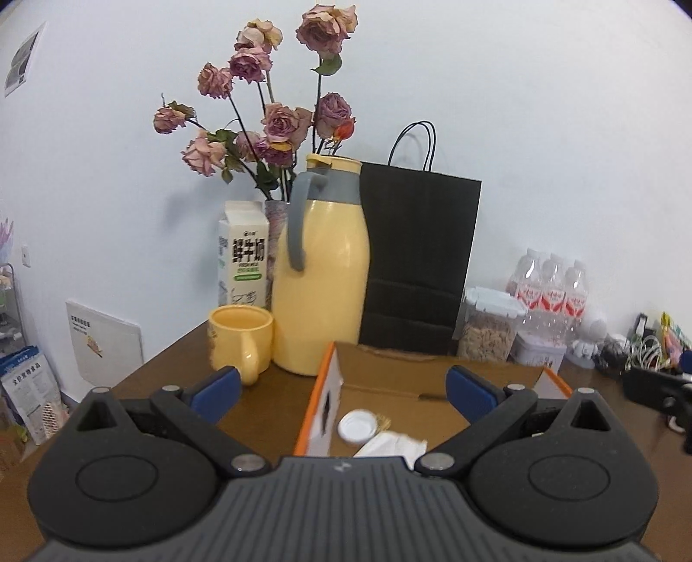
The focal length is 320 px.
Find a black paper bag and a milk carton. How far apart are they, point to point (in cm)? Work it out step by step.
Black paper bag: pixel (418, 260), depth ≈ 55.1 cm
Milk carton: pixel (242, 255), depth ≈ 52.5 cm
Difference in the image plane ≈ 29.9 cm
Depth difference = 55.1 − 52.5 = 2.6 cm
Distance = √(difference in the image plane² + depth difference²) = √(29.9² + 2.6²) = 30.0 cm
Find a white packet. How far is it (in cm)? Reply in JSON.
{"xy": [394, 445], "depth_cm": 30.1}
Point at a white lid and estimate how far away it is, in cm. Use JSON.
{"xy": [357, 426], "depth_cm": 34.7}
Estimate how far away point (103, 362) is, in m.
0.898
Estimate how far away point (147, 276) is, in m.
0.783
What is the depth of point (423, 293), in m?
0.560
